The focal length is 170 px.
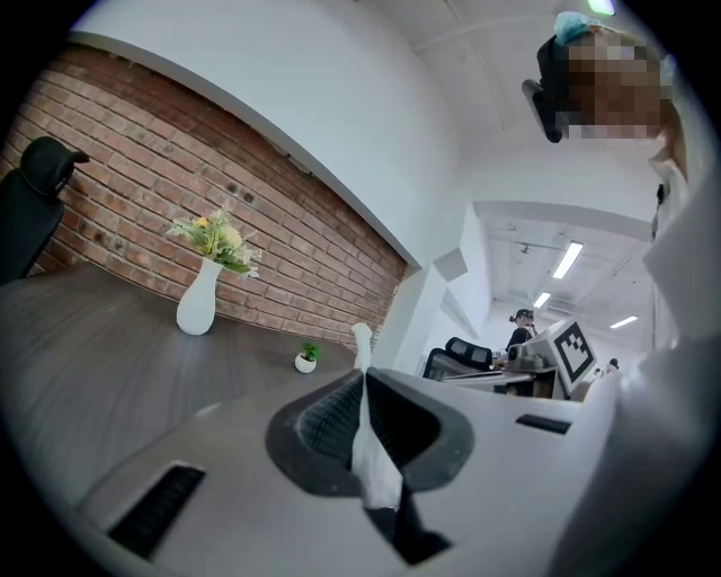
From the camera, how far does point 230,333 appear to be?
1.490ft

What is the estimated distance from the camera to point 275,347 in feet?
1.733

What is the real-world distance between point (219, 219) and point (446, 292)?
1.839m

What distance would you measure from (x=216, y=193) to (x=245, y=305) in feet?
1.398

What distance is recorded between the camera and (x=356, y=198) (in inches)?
27.05

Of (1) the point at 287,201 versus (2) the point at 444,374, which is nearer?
(1) the point at 287,201

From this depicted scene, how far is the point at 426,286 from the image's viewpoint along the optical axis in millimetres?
1141

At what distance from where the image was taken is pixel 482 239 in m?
2.451

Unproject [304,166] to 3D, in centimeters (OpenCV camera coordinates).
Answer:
(-23.2, -51.3, 60.0)

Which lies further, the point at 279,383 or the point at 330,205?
the point at 330,205

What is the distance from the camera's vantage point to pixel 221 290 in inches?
20.34

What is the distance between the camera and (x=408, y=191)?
886 millimetres

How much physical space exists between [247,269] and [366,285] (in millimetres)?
704

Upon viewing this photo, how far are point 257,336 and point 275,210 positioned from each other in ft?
1.576

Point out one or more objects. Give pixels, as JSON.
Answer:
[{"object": "tissue", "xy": [374, 452]}]

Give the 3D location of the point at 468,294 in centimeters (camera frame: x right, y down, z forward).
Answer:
(151.9, 8.0, 216.4)

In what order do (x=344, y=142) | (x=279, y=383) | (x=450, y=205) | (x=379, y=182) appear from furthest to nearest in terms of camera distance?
(x=450, y=205) → (x=379, y=182) → (x=344, y=142) → (x=279, y=383)

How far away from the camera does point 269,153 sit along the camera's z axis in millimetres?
506
